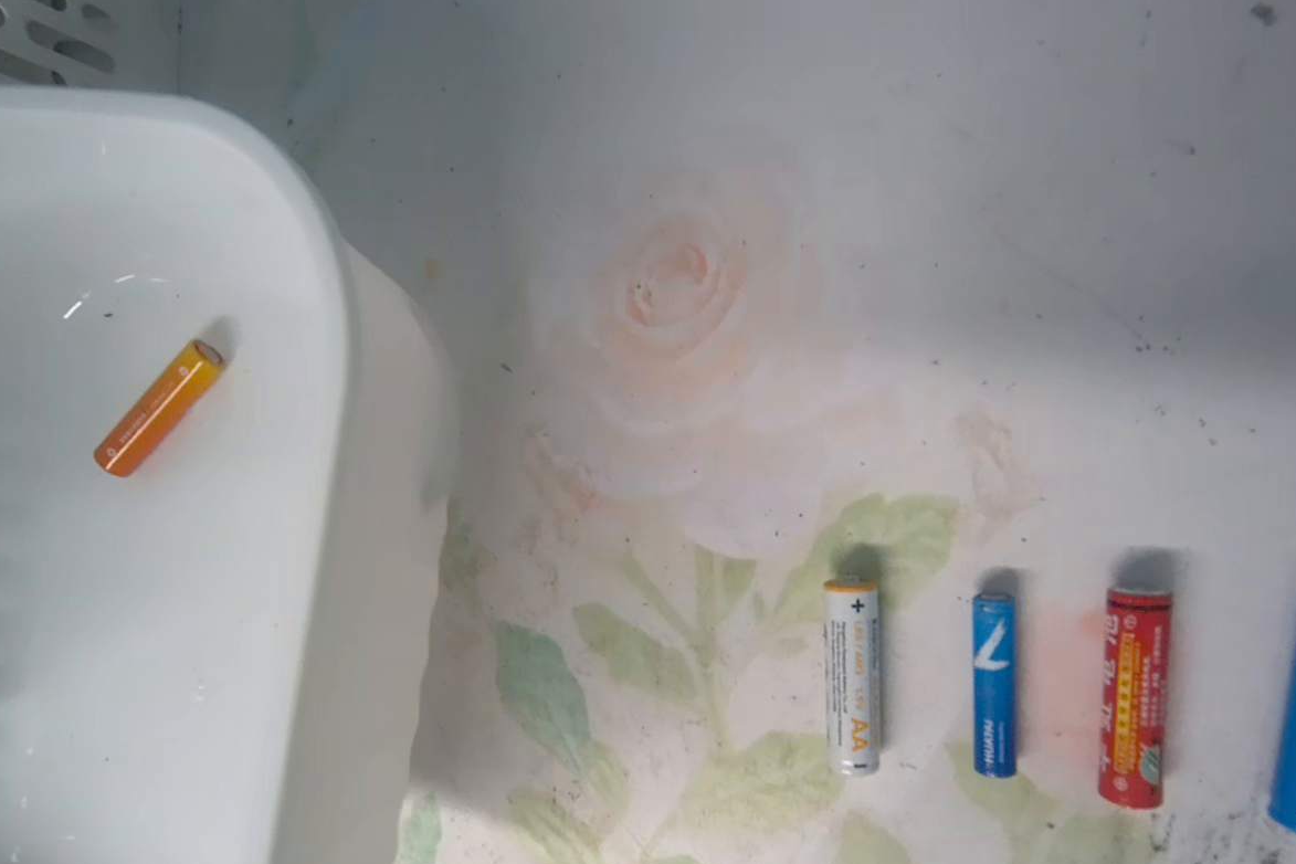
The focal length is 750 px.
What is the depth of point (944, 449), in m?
0.195
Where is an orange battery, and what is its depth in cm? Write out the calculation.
Location: (190, 371)
Edge pixels: (107, 469), (213, 348)
Apparent size = sqrt((213 - 107)^2 + (469 - 348)^2) = 161 px
True size: about 5.1 cm
Depth = focal length * true size / apparent size = 750 * 5.1 / 161 = 23.8 cm
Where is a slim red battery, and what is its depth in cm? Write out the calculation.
Location: (1140, 615)
Edge pixels: (1130, 808), (1139, 592)
Apparent size = sqrt((1139 - 1130)^2 + (808 - 592)^2) = 216 px
True size: about 4.8 cm
Depth = focal length * true size / apparent size = 750 * 4.8 / 216 = 16.7 cm
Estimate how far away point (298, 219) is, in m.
0.135
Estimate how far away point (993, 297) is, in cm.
18.8
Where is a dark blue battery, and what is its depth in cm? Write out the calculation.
Location: (993, 607)
Edge pixels: (994, 593), (994, 777)
Apparent size = 777 - 593 = 184 px
True size: about 4.4 cm
Depth = focal length * true size / apparent size = 750 * 4.4 / 184 = 17.9 cm
